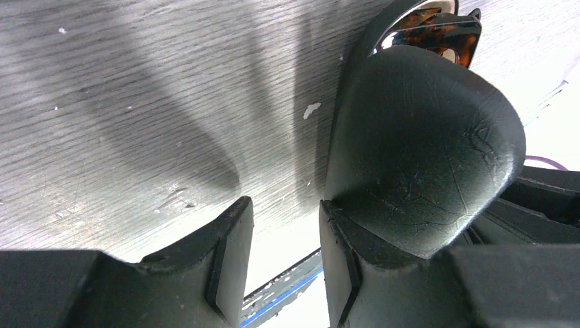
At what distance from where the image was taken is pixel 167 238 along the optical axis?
0.472ft

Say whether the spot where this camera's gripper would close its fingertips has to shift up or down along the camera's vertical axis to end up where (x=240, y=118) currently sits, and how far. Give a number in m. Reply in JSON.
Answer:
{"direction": "up", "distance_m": 0.037}

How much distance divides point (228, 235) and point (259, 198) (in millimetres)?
78

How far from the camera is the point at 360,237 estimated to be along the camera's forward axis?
0.090 metres

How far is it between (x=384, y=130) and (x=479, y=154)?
0.031 metres

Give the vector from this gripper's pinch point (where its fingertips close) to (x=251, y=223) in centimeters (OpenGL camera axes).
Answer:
(-1.6, -1.0, 0.8)

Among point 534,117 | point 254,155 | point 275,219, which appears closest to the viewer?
point 254,155

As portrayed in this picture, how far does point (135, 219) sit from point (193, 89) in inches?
2.47

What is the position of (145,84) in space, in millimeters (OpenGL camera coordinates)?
(-43, 24, -87)

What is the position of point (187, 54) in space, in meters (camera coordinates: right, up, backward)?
(-0.031, 0.034, -0.089)

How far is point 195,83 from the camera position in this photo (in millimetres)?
97

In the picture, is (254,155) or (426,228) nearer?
(426,228)

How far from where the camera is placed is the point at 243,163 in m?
0.139

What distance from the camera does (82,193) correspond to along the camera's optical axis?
0.326ft

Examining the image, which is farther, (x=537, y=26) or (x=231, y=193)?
(x=537, y=26)

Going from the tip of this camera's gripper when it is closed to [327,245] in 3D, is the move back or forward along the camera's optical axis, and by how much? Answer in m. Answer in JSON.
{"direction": "back", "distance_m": 0.039}

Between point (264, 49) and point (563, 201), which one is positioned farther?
point (563, 201)

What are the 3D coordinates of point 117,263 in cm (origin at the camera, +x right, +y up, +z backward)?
(-2.3, -1.3, -3.9)

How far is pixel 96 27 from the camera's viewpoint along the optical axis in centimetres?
7.1

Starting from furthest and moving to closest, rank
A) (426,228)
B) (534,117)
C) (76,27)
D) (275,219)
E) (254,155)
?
1. (534,117)
2. (275,219)
3. (254,155)
4. (426,228)
5. (76,27)

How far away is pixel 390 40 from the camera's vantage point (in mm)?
118

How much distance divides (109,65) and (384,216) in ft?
0.358

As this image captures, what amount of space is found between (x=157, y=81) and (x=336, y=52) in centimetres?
7.4

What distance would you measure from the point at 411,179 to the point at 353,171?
25 millimetres

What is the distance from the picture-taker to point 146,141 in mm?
100

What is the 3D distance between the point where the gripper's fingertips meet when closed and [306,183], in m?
0.043

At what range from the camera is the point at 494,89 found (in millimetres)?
91
